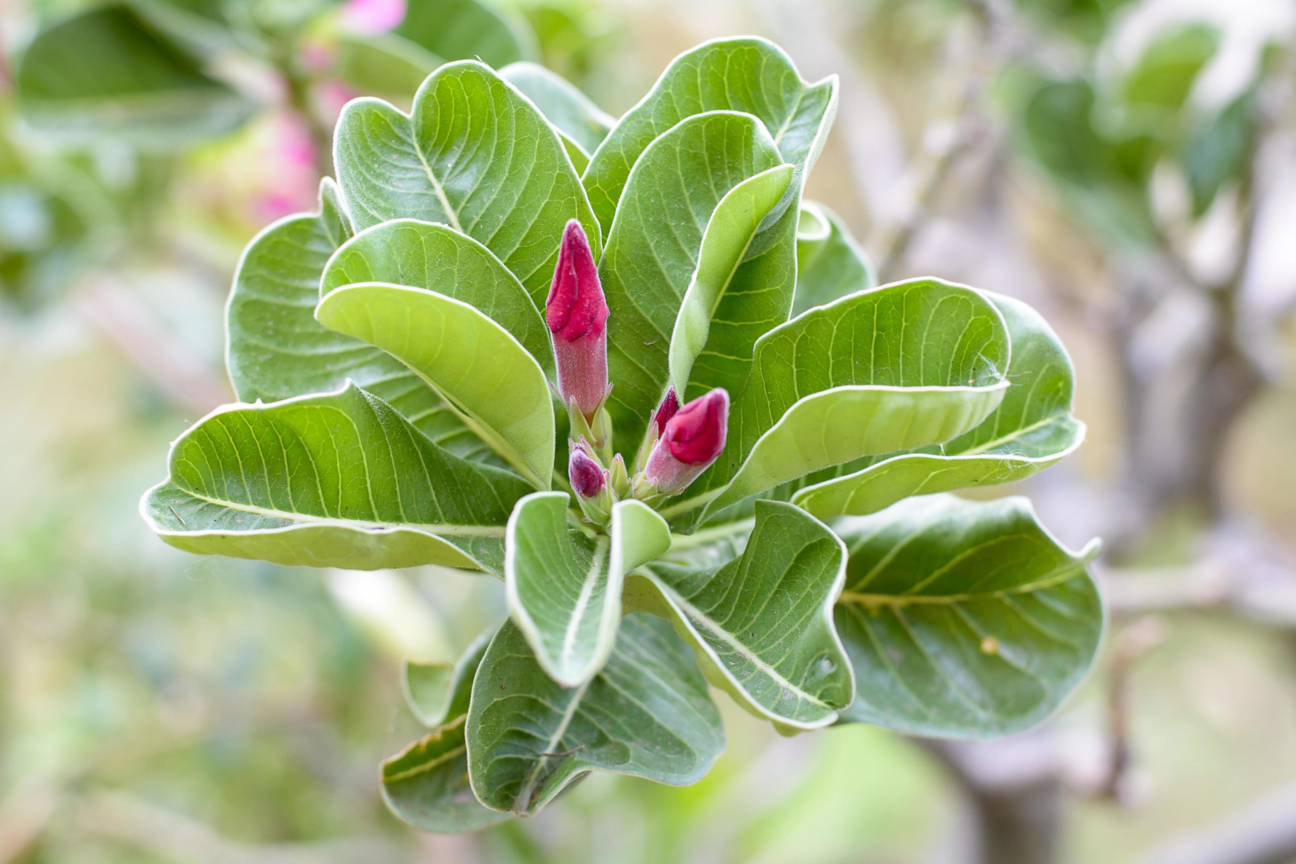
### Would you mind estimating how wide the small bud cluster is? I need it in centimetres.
2.9 centimeters.

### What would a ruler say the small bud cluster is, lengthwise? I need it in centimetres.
5.2 centimeters.

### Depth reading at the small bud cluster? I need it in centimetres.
24.4 centimeters.

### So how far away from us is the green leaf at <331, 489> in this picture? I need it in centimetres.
22.7 centimeters.

